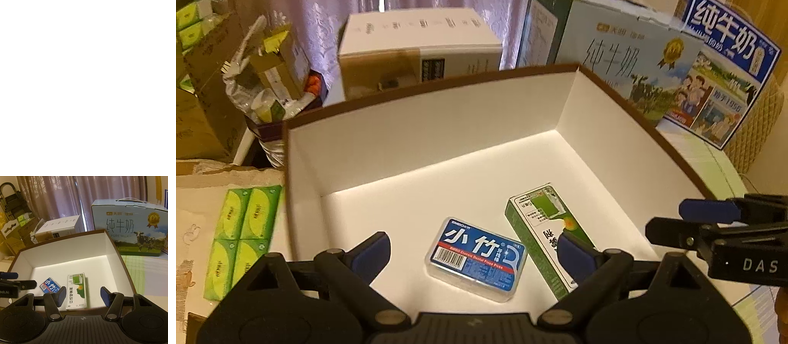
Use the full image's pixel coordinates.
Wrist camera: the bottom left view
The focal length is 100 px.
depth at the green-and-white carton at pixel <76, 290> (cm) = 26
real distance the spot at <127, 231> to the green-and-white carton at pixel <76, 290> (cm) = 25
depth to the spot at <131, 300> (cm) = 8
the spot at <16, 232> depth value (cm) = 96
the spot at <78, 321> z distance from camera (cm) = 5
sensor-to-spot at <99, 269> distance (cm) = 34
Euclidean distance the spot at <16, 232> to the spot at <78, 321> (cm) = 130
